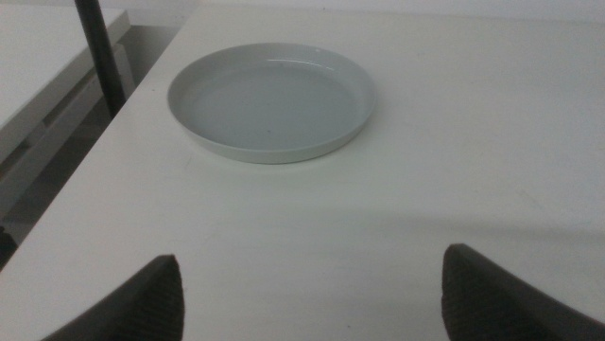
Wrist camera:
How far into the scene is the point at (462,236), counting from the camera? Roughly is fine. 11 inches
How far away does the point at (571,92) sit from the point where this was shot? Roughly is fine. 16 inches
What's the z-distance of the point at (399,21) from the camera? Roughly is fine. 22 inches
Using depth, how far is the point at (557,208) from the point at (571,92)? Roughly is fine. 7 inches
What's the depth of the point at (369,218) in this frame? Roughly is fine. 11 inches
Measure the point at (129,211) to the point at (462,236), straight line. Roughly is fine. 9 inches
